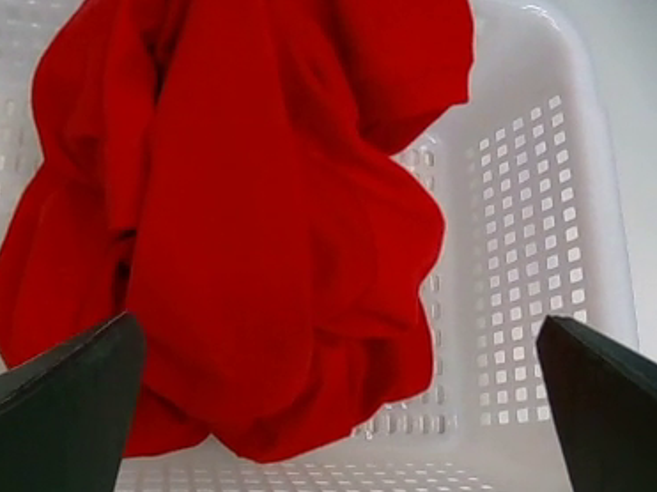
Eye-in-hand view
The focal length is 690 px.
Looking at this photo, what's the depth of the spot at pixel (452, 39)?
A: 22.2 in B: 13.4 in
B
If I drew a straight line from the spot at pixel (68, 78) to the spot at pixel (452, 39), how long would it be?
A: 7.1 in B: 3.8 in
A
How far is the spot at pixel (68, 78) from me, looking through this camera?
A: 23.6 in B: 7.3 in C: 16.0 in D: 10.8 in
D
Q: distance between the spot at pixel (443, 415) and the spot at pixel (512, 169)?
A: 3.6 in B: 5.5 in
B
From the camera, how far is the spot at pixel (493, 480)?
A: 12.6 in B: 8.1 in C: 5.2 in D: 3.3 in
A
Tell me how far it is between the spot at pixel (493, 480) and the spot at pixel (548, 485).
A: 2.2 in B: 1.2 in C: 0.3 in D: 0.6 in
B
Camera distance of the spot at pixel (512, 169)?
A: 14.7 in B: 31.3 in
A
Which is the more faraway one, the spot at pixel (548, 485) or the spot at pixel (494, 59)?
A: the spot at pixel (494, 59) B: the spot at pixel (548, 485)
A
